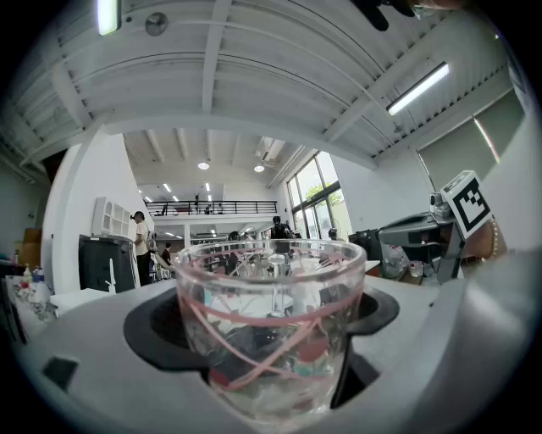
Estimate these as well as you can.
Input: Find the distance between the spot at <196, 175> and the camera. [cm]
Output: 653.7
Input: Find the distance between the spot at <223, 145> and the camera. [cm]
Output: 588.7
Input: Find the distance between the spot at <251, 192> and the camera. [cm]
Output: 790.8
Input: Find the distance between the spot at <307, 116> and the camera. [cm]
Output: 162.1
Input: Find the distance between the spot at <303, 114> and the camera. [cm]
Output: 158.8
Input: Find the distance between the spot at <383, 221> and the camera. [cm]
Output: 266.9
